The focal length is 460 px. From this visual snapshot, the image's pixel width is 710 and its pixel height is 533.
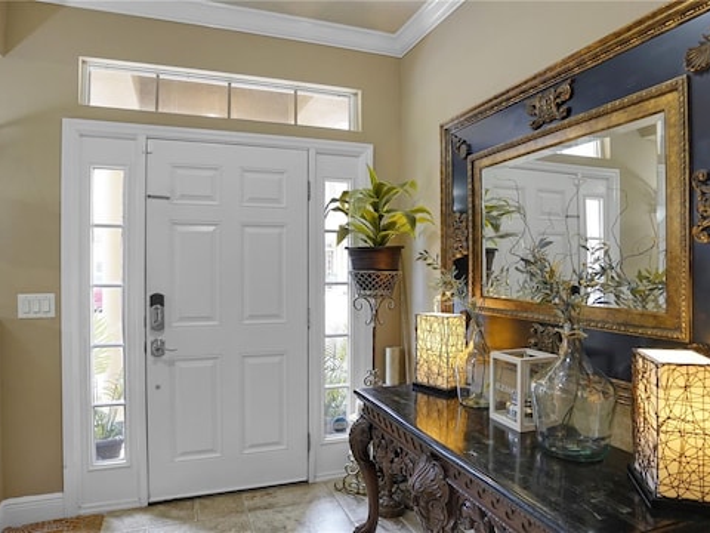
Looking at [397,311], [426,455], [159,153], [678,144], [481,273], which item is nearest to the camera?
[678,144]

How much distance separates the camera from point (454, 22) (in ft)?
7.97

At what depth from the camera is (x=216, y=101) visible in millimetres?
2725

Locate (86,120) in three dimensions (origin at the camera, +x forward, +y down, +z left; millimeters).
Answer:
(2429, -779, 1436)

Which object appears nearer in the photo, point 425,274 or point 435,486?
point 435,486

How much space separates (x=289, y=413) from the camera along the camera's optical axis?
9.26 ft

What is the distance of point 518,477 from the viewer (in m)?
1.22

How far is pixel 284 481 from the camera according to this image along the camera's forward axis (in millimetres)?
2804

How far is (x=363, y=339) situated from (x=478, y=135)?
145 centimetres

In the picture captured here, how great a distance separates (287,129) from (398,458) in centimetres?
196

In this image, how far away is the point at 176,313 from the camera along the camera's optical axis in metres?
2.60

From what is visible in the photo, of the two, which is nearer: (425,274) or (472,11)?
(472,11)

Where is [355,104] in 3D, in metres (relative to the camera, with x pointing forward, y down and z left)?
(3.02, -1.06, 0.00)

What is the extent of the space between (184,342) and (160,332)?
5.6 inches

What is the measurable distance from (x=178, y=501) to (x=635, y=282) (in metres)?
2.54

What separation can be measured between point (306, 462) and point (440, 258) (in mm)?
1502

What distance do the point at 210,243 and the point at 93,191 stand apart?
0.67 metres

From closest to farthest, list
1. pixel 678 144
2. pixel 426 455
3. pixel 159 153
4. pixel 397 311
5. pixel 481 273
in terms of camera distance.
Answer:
pixel 678 144 < pixel 426 455 < pixel 481 273 < pixel 159 153 < pixel 397 311

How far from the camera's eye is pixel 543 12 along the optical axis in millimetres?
1828

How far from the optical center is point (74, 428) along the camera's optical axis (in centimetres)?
242

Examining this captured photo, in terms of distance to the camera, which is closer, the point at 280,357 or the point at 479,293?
the point at 479,293

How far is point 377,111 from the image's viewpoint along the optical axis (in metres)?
3.02

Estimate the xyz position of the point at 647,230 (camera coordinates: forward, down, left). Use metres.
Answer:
(1.42, -0.11, -0.88)
